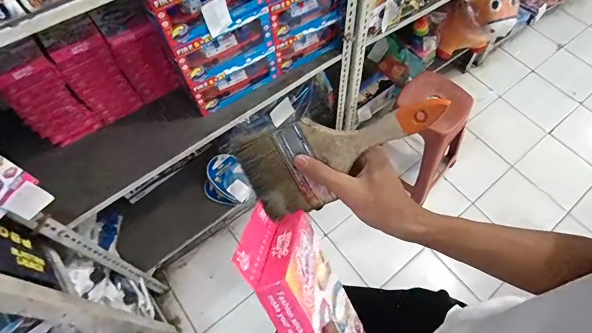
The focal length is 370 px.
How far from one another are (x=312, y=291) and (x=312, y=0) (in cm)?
80.6

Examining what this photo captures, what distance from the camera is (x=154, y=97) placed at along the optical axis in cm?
107.1

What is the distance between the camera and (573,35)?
84.68 inches

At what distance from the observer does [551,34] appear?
2.100m

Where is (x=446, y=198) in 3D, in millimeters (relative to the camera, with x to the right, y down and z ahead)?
(687, 143, 1607)

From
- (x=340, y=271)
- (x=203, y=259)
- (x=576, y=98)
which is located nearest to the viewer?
(x=340, y=271)

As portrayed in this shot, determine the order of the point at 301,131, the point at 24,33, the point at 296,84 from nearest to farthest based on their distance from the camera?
the point at 301,131, the point at 24,33, the point at 296,84

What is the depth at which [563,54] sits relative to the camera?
1.995 m

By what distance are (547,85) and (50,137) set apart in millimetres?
2241

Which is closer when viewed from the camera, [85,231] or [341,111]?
[85,231]

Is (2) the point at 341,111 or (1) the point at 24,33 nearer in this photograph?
(1) the point at 24,33

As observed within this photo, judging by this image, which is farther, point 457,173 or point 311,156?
point 457,173

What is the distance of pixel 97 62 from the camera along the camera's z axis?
2.977 ft

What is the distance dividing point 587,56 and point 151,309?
257.7cm

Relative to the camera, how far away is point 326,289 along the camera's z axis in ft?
1.195

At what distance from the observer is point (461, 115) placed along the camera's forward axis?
129.7 cm

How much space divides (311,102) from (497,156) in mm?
960

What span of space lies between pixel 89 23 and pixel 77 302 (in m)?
0.600

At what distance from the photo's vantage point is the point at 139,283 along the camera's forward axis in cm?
127.5

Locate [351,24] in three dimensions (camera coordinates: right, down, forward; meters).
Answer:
(0.159, -0.401, 1.008)

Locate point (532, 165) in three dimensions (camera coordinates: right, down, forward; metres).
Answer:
(1.135, -0.003, 1.651)

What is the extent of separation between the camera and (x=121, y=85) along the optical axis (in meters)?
0.992

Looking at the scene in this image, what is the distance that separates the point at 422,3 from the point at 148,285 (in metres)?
1.366
